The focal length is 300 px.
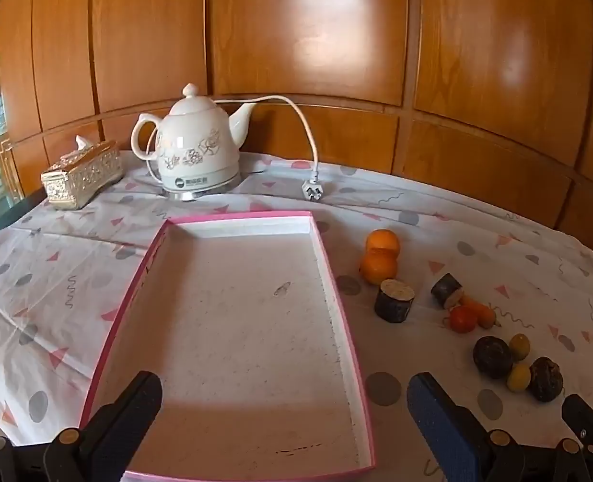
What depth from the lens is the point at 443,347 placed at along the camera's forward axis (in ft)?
0.76

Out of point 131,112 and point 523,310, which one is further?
point 131,112

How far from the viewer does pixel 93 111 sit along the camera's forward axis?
0.62m

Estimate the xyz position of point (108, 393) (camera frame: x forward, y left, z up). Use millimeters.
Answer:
(164, 140, -108)

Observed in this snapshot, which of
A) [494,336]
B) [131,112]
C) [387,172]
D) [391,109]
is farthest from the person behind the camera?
[131,112]

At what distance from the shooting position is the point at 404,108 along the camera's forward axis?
46.5 cm

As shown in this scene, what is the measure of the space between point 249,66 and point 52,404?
0.59 metres

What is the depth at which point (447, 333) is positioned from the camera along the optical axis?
24.8 centimetres

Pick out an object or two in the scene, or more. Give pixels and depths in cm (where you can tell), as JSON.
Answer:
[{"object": "white kettle", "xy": [200, 149], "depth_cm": 43.5}, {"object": "shallow pink-rimmed tray", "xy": [337, 288]}, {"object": "gold tissue box", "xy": [83, 178], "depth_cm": 47.6}]

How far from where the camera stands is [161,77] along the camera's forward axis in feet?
1.77

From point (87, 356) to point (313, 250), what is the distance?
26.4 centimetres

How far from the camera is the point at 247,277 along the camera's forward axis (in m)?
0.29

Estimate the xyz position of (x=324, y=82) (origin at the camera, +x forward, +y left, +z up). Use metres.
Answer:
(0.475, -0.053, 0.288)

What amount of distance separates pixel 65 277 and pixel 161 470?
290mm

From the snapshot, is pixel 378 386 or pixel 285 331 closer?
pixel 378 386

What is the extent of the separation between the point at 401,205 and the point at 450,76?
25.5 centimetres

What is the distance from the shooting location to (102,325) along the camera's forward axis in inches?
9.19

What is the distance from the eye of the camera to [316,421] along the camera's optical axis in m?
0.17
